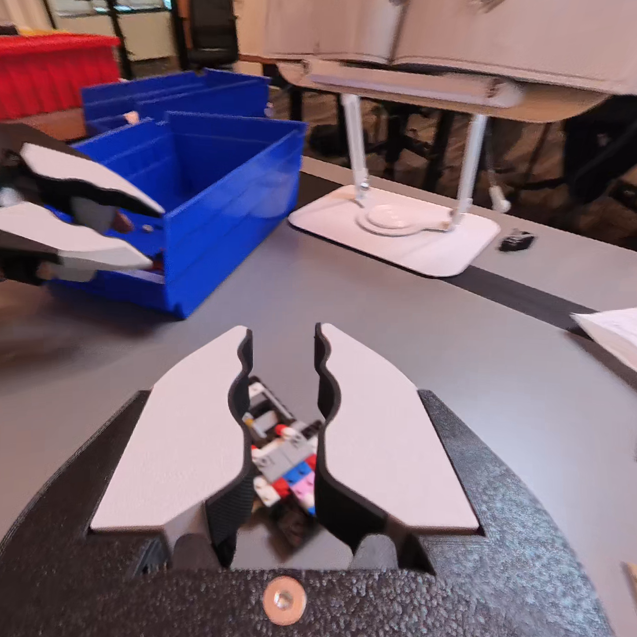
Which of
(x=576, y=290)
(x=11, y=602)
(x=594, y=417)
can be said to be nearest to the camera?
(x=11, y=602)

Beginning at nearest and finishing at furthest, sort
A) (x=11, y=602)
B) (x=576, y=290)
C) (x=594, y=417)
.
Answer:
(x=11, y=602), (x=594, y=417), (x=576, y=290)

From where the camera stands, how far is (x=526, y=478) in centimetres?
22.1

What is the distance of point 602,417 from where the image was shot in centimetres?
25.9

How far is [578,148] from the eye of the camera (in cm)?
172.9

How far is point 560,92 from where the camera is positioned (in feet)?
0.95

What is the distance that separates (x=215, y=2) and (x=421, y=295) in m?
4.50

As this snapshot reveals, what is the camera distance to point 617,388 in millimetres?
280

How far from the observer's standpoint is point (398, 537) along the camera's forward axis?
2.40 inches

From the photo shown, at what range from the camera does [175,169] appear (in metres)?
0.53

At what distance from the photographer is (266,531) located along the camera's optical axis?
18.6cm

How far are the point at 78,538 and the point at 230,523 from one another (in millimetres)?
27

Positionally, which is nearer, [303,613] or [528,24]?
[303,613]

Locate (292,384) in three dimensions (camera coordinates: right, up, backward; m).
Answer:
(-0.021, -0.052, -0.269)

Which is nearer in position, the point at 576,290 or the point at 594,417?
the point at 594,417

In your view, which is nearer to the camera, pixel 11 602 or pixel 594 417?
pixel 11 602

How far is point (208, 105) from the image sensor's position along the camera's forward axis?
633mm

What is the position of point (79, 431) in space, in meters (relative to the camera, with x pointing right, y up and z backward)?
(-0.167, -0.079, -0.226)

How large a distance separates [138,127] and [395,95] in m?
0.32

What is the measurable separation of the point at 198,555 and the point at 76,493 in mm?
29

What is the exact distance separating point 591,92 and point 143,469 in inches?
14.09

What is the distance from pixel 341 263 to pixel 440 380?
179mm

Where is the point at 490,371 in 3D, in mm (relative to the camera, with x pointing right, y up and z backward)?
(132, -43, -289)
